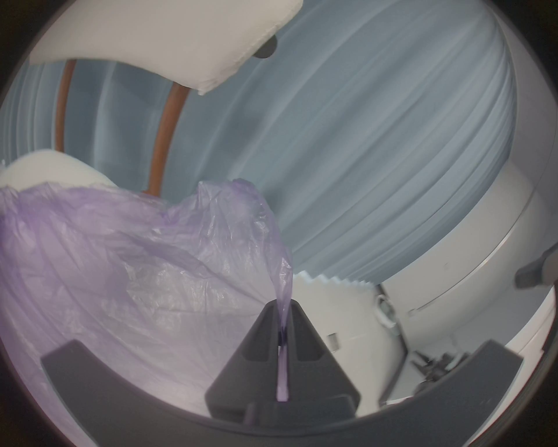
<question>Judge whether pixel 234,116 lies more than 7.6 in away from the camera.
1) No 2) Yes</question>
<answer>2</answer>
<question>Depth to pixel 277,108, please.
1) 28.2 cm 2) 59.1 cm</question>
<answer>1</answer>
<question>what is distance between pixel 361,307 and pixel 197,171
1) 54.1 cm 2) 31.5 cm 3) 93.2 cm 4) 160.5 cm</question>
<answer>4</answer>
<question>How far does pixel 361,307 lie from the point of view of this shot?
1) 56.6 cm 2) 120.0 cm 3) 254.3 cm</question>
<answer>2</answer>
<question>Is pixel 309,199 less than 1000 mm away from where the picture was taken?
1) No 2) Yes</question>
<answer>2</answer>
